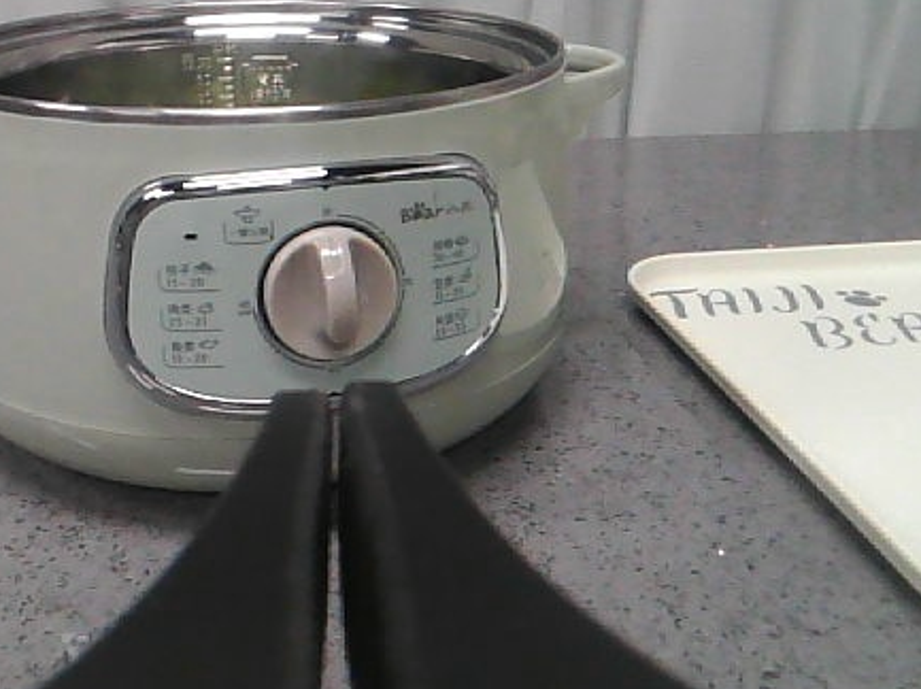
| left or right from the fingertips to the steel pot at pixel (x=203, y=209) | Left |
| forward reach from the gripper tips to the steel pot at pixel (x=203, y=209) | 16.7 centimetres |
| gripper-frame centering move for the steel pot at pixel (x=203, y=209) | Left by 3.1 centimetres, down by 3.9 centimetres |
